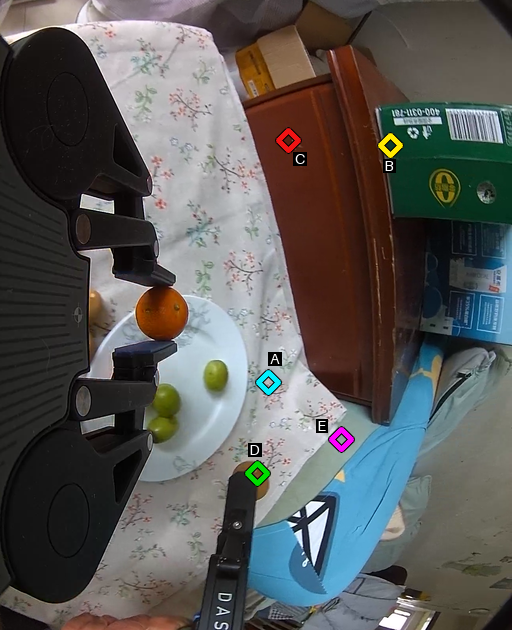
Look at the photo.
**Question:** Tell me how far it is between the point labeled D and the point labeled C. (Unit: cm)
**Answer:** 33.2

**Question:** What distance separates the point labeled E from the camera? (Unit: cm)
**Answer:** 40.1

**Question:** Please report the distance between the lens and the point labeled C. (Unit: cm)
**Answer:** 29.3

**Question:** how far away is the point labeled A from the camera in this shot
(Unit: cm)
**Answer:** 42.8

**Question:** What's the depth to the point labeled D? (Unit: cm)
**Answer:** 17.3

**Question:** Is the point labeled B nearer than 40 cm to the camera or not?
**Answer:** yes

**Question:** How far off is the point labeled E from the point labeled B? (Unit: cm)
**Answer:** 39.4

